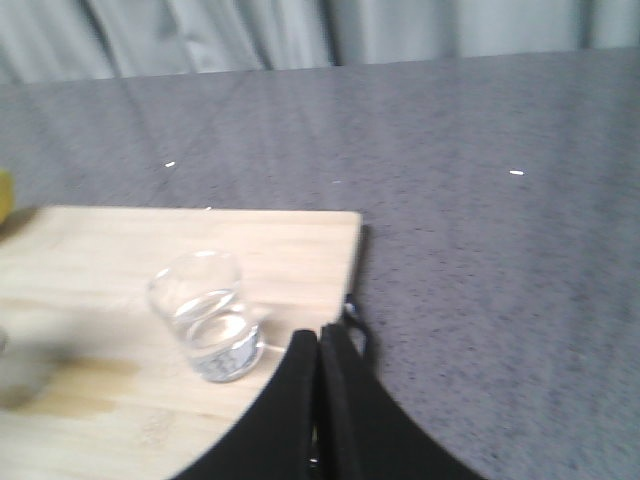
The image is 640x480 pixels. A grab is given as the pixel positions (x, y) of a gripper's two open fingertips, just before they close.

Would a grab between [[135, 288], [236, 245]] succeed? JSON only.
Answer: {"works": false, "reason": "slips"}

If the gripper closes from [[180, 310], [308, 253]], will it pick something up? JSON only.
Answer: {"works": false, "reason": "finger_hits_object"}

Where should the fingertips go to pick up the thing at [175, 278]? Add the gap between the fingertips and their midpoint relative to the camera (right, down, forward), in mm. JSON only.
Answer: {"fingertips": [[145, 340], [259, 292]], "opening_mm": 72, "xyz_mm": [-73, 53, 300]}

